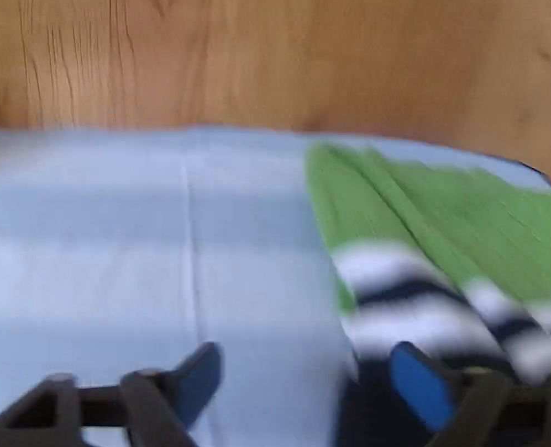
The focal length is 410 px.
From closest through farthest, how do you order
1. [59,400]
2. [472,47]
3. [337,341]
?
[59,400] → [337,341] → [472,47]

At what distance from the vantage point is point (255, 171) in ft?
1.09

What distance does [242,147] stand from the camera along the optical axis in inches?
13.93

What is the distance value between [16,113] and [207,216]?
0.881ft

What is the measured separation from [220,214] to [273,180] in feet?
0.19

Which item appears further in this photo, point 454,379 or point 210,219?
point 210,219

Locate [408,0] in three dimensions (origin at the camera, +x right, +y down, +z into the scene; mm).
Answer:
(122, -217, 344)

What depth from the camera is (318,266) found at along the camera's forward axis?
0.27 meters

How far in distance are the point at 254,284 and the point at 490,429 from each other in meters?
0.19

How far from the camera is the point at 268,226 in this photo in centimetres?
28.6

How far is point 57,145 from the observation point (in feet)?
1.08

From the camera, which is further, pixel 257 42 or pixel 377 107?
pixel 377 107

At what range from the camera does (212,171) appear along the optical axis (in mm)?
323

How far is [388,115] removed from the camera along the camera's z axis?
0.43 m

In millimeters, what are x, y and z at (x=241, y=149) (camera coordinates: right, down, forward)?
(-30, -63, 352)

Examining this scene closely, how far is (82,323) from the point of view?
0.21m

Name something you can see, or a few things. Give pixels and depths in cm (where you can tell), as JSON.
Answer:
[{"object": "tall wooden board", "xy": [246, 1], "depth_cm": 33.8}, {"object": "garment", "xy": [462, 228]}, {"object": "blue tablecloth", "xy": [109, 234], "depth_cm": 26.1}, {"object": "pale blue cloth-covered bench", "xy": [81, 217], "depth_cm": 26.8}]

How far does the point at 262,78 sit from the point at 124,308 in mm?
262
